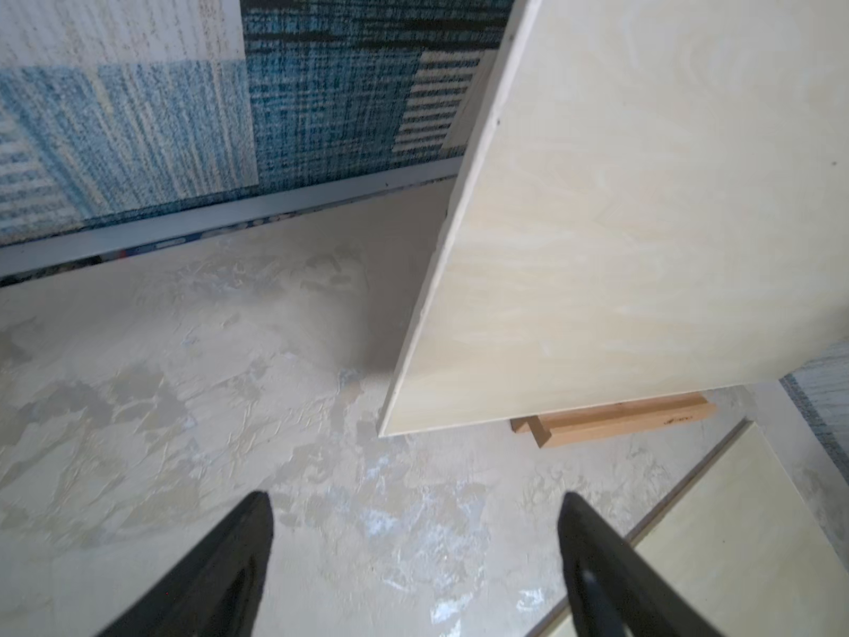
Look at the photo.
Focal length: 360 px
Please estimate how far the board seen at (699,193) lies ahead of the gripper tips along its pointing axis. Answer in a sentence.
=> Along where the gripper points, the separation between its tips and the board seen at (699,193) is 0.088m.
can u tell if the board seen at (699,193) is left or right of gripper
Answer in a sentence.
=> The lateral correction needed for the board seen at (699,193) is to the right.
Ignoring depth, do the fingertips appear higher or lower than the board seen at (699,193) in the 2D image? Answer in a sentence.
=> In the 2D image, the fingertips appear lower than the board seen at (699,193).
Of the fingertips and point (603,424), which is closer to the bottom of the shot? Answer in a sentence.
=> The fingertips are nearer the bottom of the shot than point (603,424).
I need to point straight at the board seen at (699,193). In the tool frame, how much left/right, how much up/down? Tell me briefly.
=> Move 0.115m right and 0.062m up.
